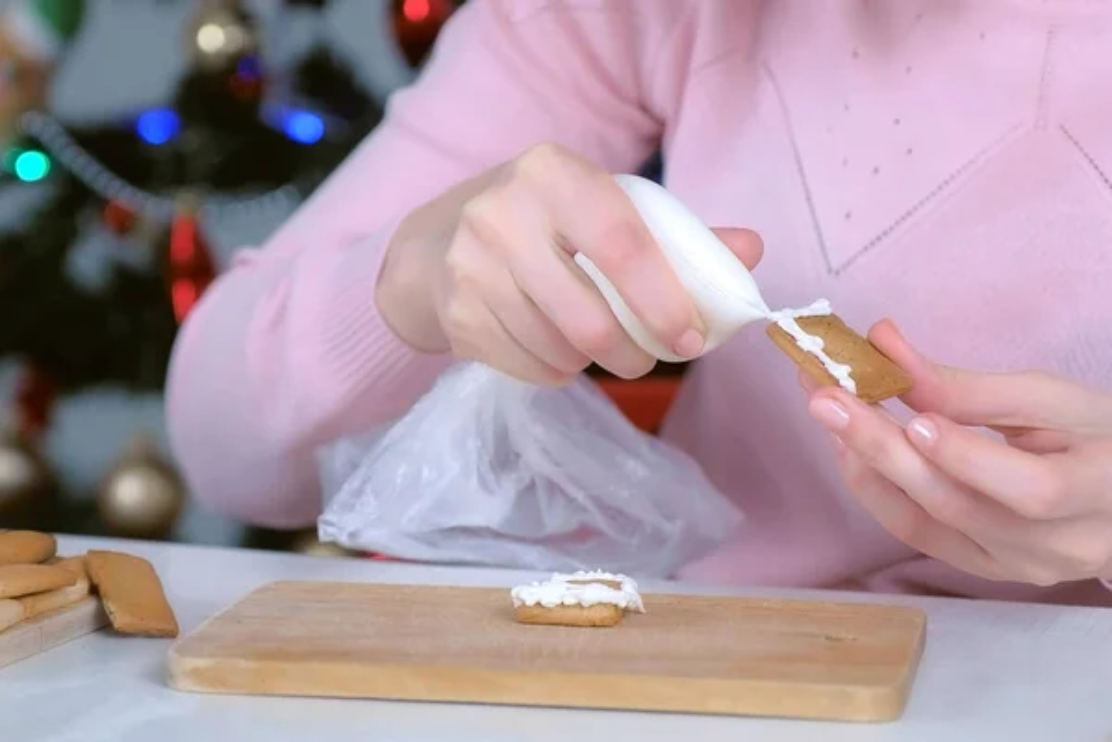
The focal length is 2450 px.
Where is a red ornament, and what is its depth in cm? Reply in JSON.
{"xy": [188, 264], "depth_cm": 197.0}
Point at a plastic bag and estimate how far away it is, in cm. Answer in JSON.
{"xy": [519, 483], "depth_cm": 106.1}
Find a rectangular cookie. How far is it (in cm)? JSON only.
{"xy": [846, 353], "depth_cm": 87.9}
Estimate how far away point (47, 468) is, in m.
2.111
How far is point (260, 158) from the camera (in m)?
1.978
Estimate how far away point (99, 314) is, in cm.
206.0
